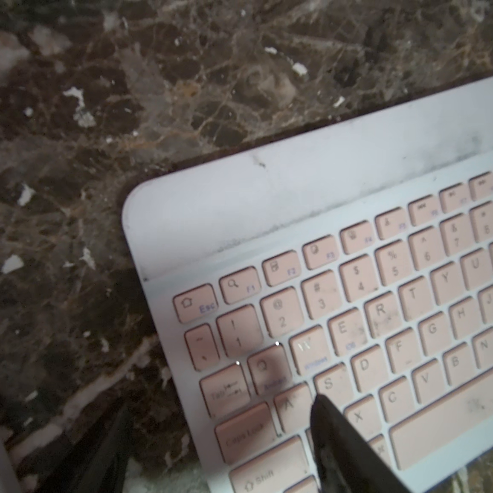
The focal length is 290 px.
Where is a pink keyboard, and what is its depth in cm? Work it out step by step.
Location: (431, 326)
Endpoints: (380, 210), (469, 429)
Apparent size = √((469 - 380)² + (429 - 210)²) = 236 px
Actual size ≈ 10.4 cm
Distance from the camera = focal length × actual size / apparent size = 290 × 10.4 / 236 = 12.8 cm
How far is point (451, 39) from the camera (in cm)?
12.4
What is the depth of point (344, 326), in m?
0.115
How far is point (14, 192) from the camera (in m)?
0.087
